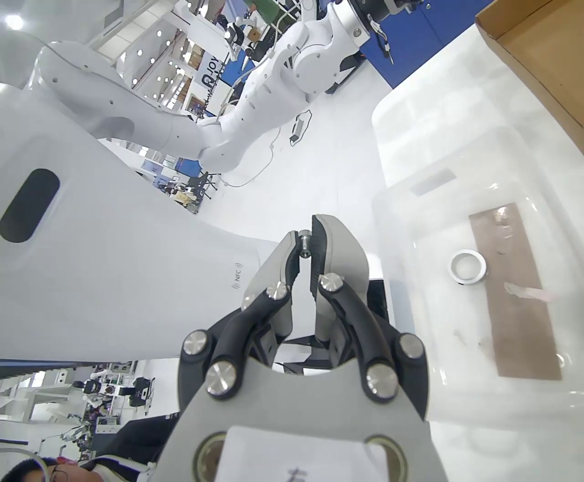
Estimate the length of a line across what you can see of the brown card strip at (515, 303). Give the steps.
Actual span ≈ 21.5 cm
Edges: (496, 208), (530, 378)
Span in the image = √((530 − 496)² + (378 − 208)²) = 173 px
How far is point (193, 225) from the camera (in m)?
0.313
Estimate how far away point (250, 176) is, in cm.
313.8
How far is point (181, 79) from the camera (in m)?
4.351
